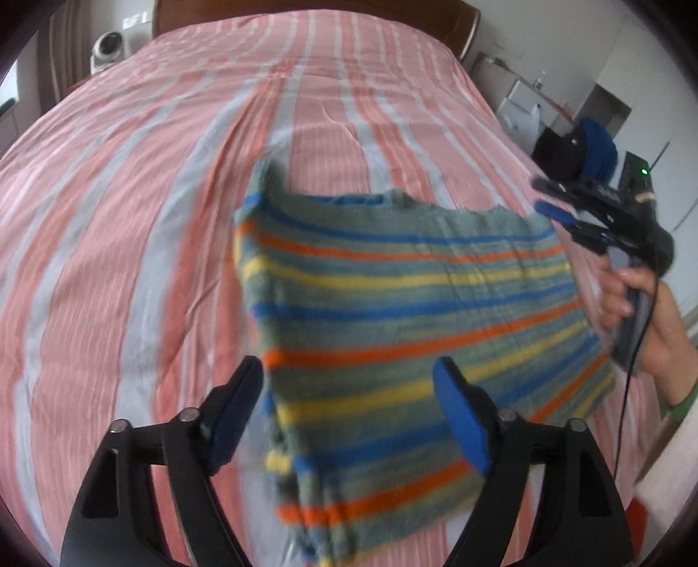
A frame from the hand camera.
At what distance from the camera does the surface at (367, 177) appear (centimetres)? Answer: ~26.2 centimetres
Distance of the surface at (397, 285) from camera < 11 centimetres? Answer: Nope
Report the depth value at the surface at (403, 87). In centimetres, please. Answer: ~58.5 centimetres
